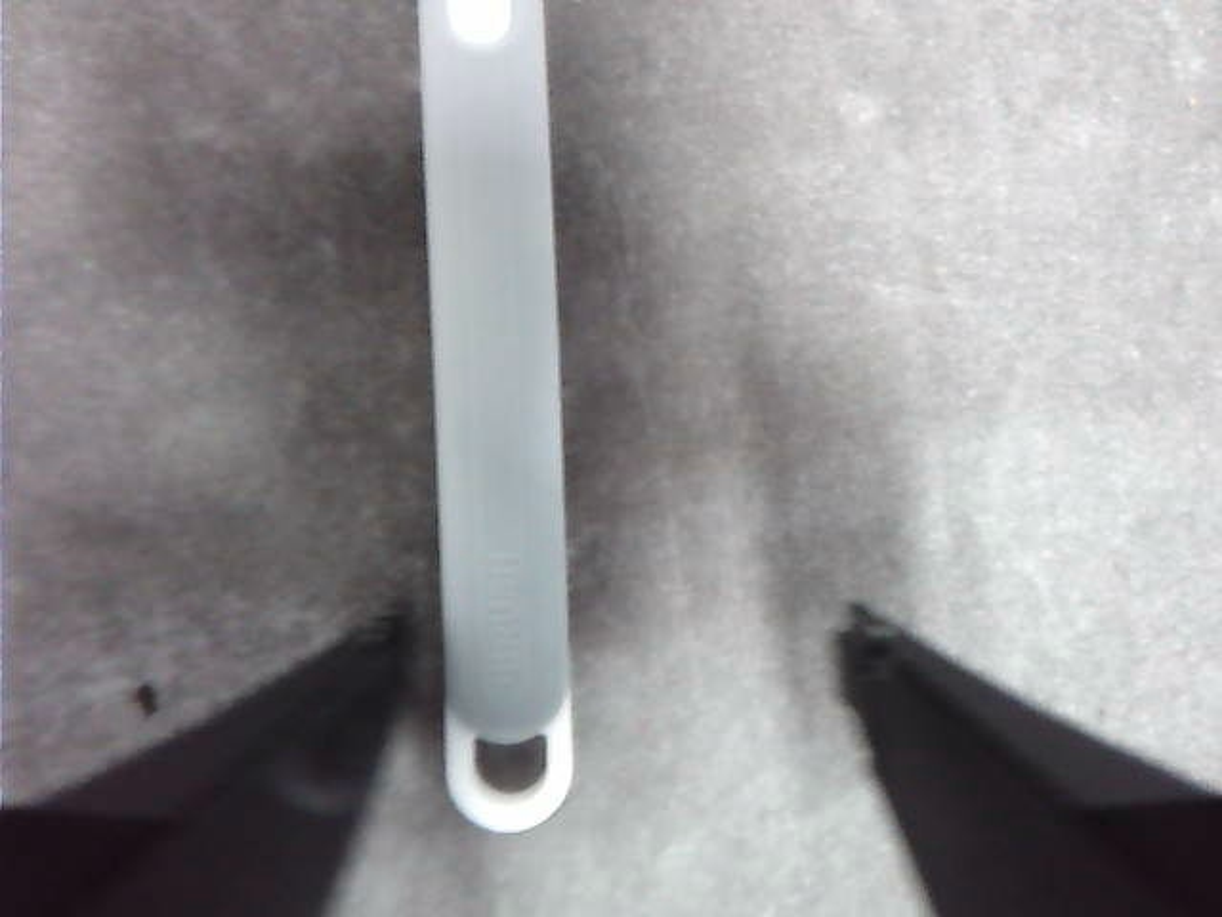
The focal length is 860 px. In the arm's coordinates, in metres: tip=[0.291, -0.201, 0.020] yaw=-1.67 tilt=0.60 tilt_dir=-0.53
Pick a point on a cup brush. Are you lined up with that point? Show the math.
Cup brush: pixel (499, 383)
Spot straight below the gripper: (607, 634)
Offset right in the picture ≈ -0.021 m
Offset up in the picture ≈ 0.037 m
Picture right, in the arm's axes = (cos(yaw), sin(yaw)) = (cos(-1.67), sin(-1.67)) = (-0.099, -0.995)
Picture up, in the arm's axes = (-sin(yaw), cos(yaw)) = (0.995, -0.099)
Move = offset right × picture right + offset up × picture up = -0.021 × (-0.099, -0.995) + 0.037 × (0.995, -0.099) = (0.039, 0.017) m
Target = tip + move = (0.291, -0.201) + (0.039, 0.017) = (0.330, -0.184) m
Distance to move = √(0.039² + 0.017²) = 0.043 m
Lined up (within 0.02 m)? 0.043 ≥ 0.02, so no
